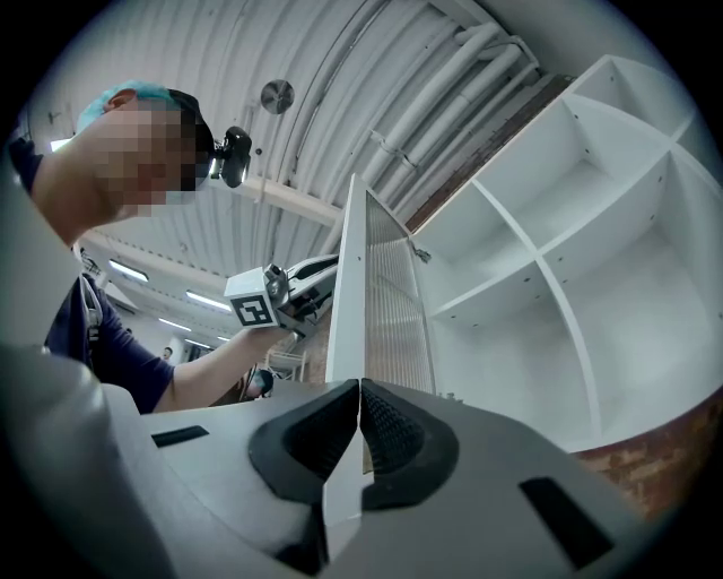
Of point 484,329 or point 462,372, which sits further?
point 484,329

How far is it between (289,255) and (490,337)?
7.195 feet

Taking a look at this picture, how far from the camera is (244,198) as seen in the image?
1371 mm

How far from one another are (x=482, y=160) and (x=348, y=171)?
38.88 inches

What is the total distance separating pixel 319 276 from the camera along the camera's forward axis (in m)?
0.259

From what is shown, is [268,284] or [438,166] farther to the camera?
[438,166]

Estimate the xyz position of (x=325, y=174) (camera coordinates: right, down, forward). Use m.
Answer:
(-0.303, -0.989, 1.261)

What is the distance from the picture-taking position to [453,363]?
0.374m

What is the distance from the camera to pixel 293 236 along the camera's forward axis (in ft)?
6.019

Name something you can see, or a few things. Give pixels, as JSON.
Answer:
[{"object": "ribbed door", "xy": [390, 305]}]

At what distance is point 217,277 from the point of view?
7.874 ft

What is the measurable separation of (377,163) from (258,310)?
3.389ft

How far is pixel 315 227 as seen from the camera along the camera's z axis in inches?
68.40

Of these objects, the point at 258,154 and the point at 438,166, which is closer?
the point at 438,166

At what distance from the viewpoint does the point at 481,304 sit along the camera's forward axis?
360mm

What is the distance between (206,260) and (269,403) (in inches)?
124.71

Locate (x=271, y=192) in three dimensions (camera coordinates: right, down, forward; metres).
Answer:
(-0.747, -0.821, 1.203)

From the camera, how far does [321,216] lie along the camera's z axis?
1404 mm
